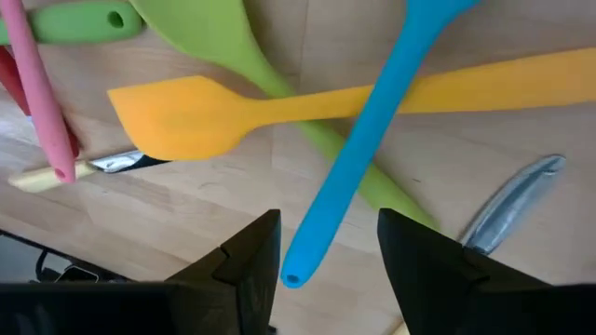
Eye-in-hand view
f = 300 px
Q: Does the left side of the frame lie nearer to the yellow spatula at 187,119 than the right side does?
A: yes
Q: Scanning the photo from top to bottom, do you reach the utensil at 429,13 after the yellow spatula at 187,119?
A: no
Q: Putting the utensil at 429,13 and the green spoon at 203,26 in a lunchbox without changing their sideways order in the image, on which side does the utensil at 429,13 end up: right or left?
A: right
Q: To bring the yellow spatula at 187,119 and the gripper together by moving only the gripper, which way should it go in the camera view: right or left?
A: left
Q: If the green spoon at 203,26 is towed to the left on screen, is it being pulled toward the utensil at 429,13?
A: no
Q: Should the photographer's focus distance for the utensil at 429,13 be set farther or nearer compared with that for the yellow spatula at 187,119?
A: nearer
